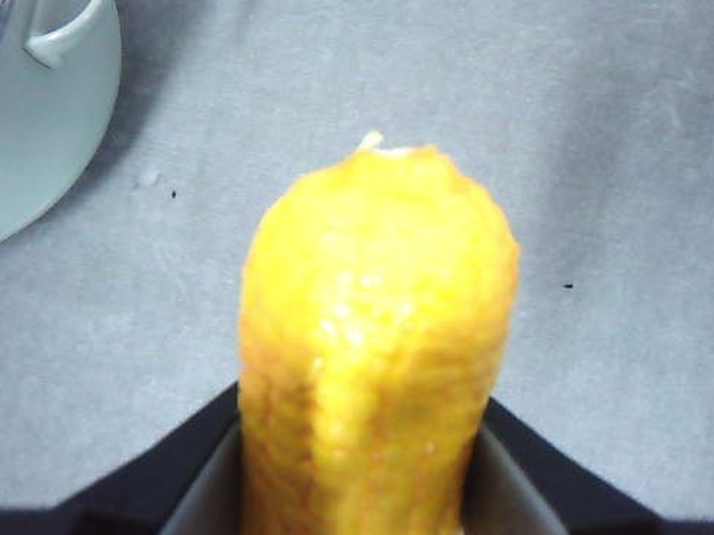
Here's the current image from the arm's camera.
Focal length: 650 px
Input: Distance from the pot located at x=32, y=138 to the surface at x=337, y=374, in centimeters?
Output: 30.2
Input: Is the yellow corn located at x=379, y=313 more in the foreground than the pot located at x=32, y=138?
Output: yes
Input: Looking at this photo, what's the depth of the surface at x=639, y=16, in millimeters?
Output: 415
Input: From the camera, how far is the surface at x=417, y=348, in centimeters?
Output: 8.6
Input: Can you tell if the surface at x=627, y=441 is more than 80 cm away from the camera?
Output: no
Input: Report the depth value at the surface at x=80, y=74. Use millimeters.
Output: 343
